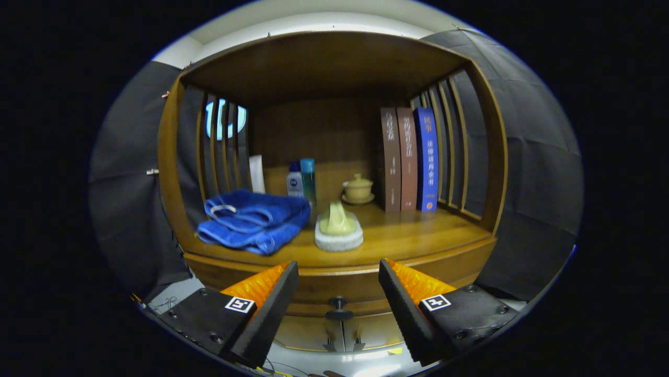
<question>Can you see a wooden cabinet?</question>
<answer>Yep</answer>
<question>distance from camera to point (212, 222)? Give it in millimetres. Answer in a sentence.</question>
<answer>It's about 239mm away.</answer>
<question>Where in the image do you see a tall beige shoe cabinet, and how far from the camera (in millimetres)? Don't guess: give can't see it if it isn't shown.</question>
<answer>can't see it</answer>
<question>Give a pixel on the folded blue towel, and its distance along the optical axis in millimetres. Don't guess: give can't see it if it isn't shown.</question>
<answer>(253, 220), 244mm</answer>
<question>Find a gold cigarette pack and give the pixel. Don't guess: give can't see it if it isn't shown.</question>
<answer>can't see it</answer>
